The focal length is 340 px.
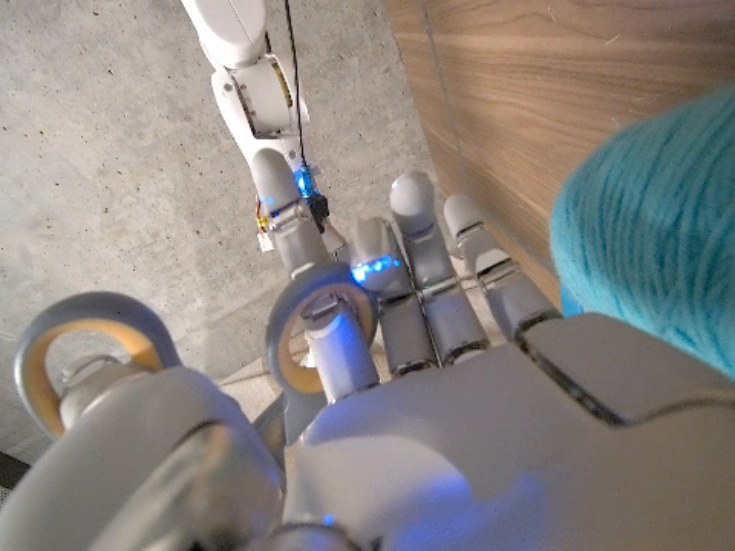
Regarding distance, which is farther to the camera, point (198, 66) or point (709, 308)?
point (198, 66)

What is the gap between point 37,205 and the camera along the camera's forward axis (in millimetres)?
744

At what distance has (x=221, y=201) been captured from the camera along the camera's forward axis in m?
0.807

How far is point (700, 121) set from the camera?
12.6 cm

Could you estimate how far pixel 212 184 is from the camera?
30.85 inches

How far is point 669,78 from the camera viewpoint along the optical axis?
199 mm

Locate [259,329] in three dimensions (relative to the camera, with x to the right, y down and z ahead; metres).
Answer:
(-0.323, 0.150, 1.012)

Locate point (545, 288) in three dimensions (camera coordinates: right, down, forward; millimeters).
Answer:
(263, 18, 504)

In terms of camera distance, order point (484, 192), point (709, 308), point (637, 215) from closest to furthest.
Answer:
1. point (709, 308)
2. point (637, 215)
3. point (484, 192)

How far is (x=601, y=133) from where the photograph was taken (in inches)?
10.60

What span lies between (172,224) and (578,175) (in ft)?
2.808

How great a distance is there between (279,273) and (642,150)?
0.865 m

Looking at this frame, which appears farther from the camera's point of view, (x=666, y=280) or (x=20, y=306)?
(x=20, y=306)

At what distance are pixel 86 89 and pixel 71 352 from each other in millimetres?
665

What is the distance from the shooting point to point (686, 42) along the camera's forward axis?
0.601ft

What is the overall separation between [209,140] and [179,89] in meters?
0.095

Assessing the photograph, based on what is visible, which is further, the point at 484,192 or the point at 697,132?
the point at 484,192

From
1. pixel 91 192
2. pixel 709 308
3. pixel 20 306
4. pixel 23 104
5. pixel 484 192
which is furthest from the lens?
pixel 20 306

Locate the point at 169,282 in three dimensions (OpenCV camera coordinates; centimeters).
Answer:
(-51.7, 1.7, 88.6)

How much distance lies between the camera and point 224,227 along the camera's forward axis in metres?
0.839

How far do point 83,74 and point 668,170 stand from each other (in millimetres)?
884

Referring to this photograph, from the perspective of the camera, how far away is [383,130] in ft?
2.588

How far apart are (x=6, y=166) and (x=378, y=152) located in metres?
0.774
